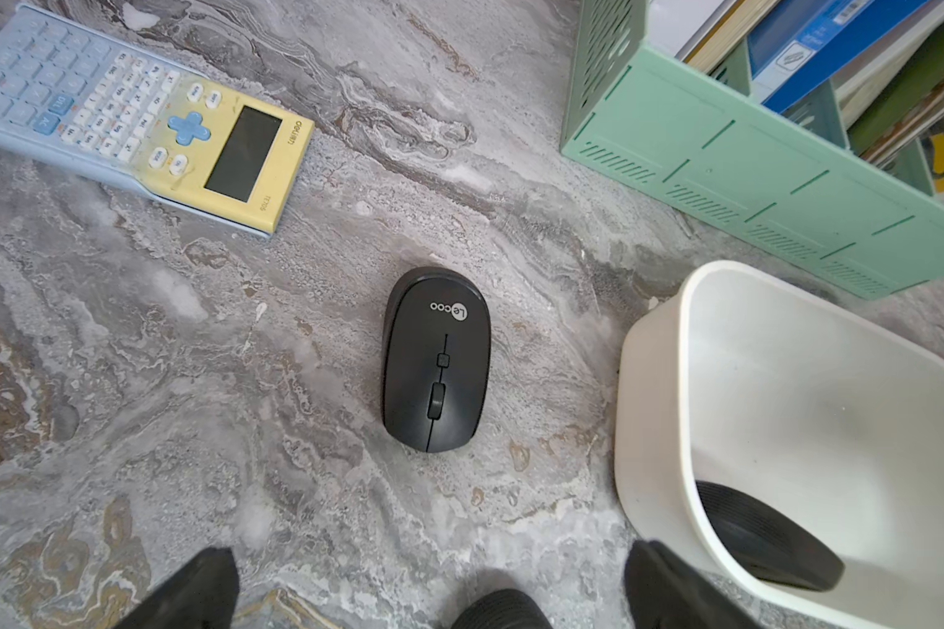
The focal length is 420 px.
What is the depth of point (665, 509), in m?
0.196
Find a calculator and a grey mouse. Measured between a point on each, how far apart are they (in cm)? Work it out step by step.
Calculator: at (64, 95), depth ~ 21.3 cm
Grey mouse: at (435, 317), depth ~ 21.5 cm
Difference in the image plane ~ 21.8 cm
Depth difference = 21.5 - 21.3 = 0.2 cm
Distance = sqrt(difference in the image plane**2 + depth difference**2) = sqrt(21.8**2 + 0.2**2) = 21.8 cm
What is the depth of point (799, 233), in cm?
32.9
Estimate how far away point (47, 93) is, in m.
0.211
